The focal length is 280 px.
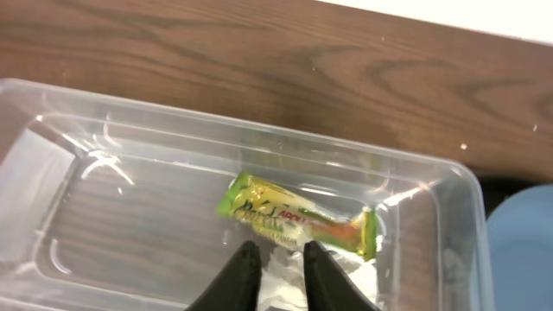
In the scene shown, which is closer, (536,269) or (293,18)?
(536,269)

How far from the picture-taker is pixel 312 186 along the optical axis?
270mm

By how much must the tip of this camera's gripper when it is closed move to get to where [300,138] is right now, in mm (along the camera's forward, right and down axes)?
(89, 15, -45)

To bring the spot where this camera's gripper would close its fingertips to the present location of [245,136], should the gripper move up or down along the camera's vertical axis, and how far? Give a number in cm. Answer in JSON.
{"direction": "up", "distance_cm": 4.8}

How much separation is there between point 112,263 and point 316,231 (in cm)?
17.6

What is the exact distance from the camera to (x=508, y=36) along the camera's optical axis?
0.368m

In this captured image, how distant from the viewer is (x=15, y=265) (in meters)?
0.232

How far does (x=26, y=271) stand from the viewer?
0.761 feet

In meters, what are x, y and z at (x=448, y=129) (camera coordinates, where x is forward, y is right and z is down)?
(0.310, 0.189, -0.030)

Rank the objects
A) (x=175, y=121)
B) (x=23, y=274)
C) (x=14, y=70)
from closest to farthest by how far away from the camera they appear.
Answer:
(x=175, y=121) → (x=23, y=274) → (x=14, y=70)

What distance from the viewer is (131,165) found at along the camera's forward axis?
269 mm

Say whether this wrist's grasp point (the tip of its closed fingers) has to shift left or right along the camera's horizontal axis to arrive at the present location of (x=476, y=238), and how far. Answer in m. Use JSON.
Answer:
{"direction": "right", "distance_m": 0.117}

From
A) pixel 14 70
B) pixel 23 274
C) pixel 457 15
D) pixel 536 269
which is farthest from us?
pixel 457 15

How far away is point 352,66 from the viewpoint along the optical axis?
13.07 inches

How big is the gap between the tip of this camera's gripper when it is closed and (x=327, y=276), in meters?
0.028

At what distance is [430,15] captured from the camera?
0.357 m

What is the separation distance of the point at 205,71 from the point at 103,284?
9.00 inches

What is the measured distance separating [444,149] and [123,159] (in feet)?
1.087

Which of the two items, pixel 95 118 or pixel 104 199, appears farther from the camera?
pixel 104 199

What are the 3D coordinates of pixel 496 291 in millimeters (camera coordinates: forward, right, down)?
(247, 193, 121)

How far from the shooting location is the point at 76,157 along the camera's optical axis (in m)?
0.261

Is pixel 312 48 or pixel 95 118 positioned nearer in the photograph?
pixel 95 118

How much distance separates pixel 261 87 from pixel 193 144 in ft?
0.367

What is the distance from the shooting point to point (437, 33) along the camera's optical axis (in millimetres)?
361

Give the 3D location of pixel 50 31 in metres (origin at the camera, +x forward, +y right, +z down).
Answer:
(0.321, -0.264, -0.144)

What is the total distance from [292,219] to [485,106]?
0.890 ft

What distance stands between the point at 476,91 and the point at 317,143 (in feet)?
0.877
